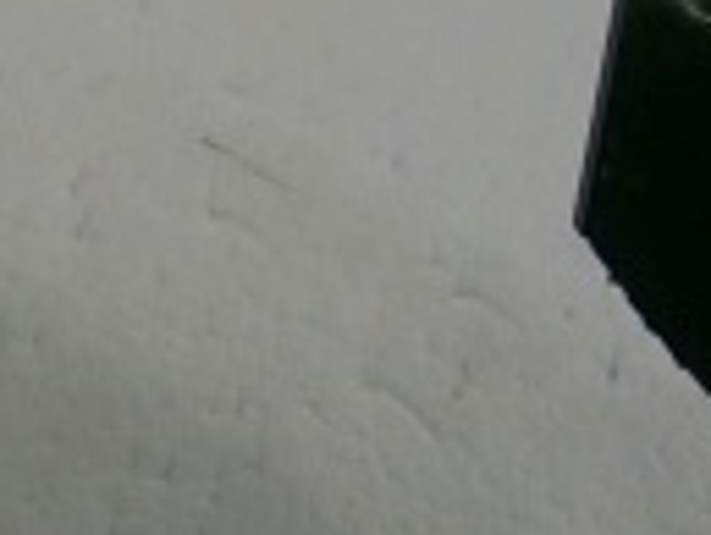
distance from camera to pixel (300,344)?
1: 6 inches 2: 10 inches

1

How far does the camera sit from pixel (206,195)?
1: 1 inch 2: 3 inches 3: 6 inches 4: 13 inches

3

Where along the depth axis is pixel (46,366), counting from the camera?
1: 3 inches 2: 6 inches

2

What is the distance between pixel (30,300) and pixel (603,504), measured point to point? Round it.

3 inches.

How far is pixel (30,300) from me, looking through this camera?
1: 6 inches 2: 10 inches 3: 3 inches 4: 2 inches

1

